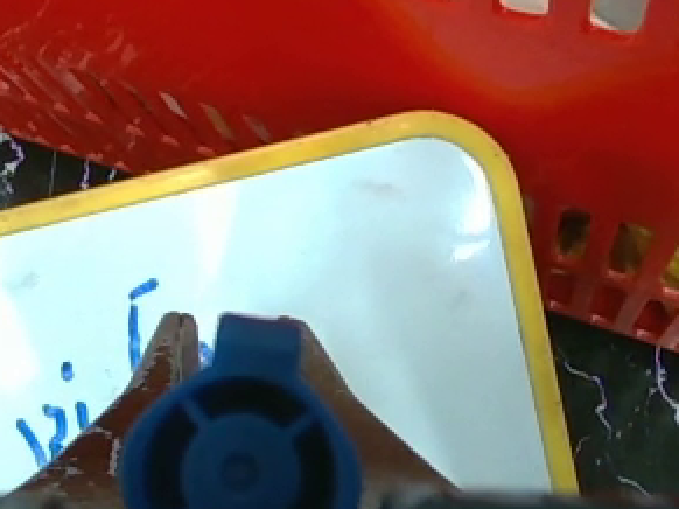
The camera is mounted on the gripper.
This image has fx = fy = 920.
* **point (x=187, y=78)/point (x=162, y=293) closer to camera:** point (x=162, y=293)
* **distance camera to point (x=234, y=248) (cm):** 20.3
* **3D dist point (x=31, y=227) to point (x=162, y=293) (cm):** 3.3
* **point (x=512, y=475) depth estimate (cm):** 21.4
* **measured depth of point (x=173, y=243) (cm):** 20.3
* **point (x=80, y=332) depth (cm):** 20.8
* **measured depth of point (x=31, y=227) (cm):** 20.2
